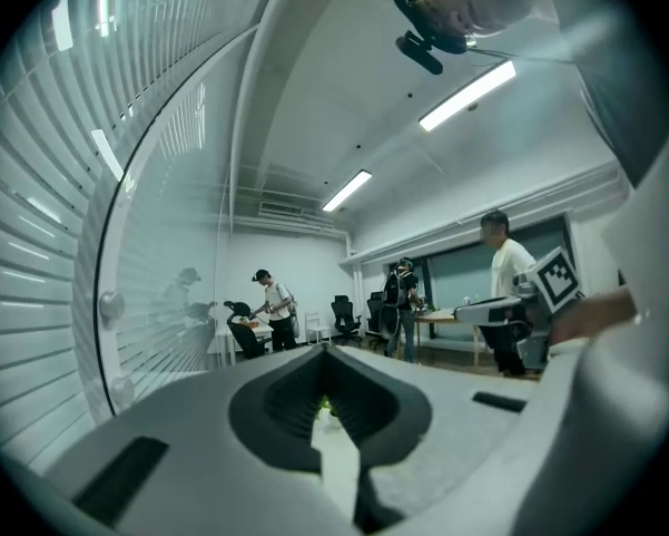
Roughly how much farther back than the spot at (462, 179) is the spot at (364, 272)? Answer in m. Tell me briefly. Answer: Estimated 1.98 m.
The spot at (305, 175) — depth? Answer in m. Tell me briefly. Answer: 2.72 m from the camera.
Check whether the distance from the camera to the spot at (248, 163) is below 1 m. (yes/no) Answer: No
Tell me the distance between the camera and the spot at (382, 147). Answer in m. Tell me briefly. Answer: Somewhere near 2.09 m.
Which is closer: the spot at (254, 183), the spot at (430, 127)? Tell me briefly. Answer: The spot at (430, 127), by the look of it.
